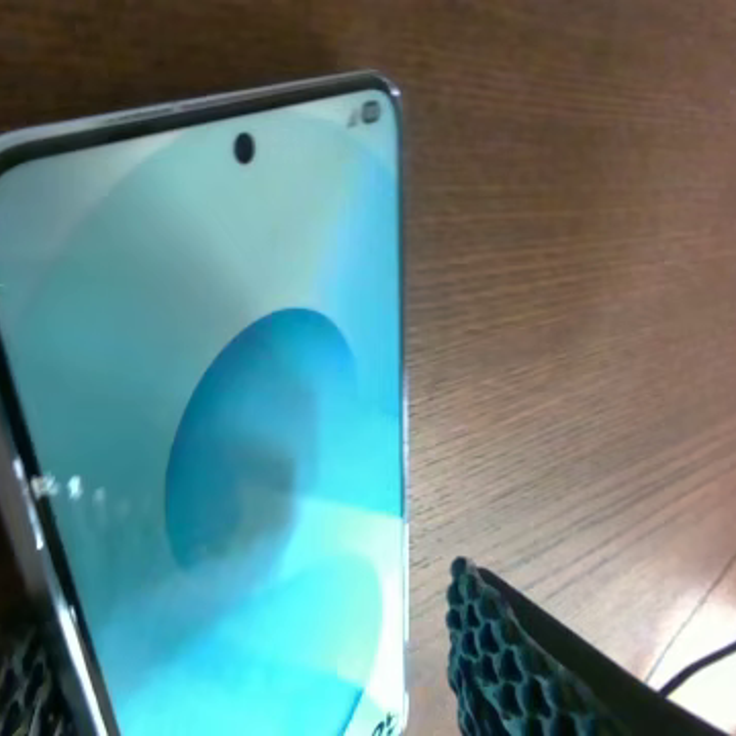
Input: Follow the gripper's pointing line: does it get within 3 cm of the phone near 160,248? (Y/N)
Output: N
